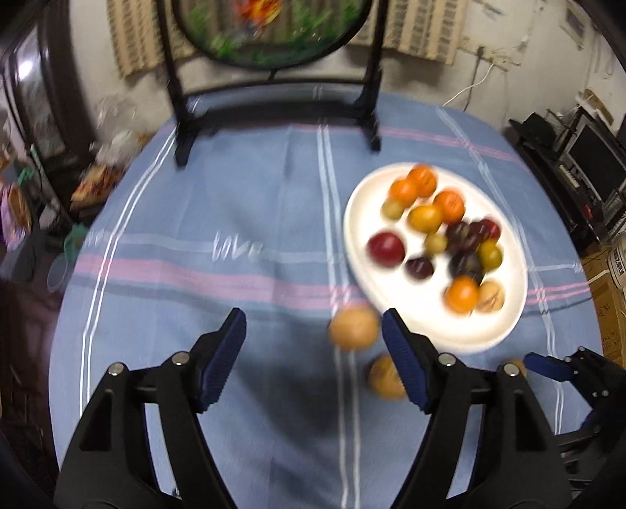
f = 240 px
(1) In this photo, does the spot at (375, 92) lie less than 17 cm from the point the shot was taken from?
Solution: no
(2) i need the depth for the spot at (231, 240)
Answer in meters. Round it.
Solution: 0.26 m
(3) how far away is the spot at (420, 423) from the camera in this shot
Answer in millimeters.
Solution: 166 mm
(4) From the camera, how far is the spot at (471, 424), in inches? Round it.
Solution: 6 in
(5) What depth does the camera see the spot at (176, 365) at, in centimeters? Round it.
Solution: 7 cm
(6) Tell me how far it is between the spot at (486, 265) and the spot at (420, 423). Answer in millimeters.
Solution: 191 mm
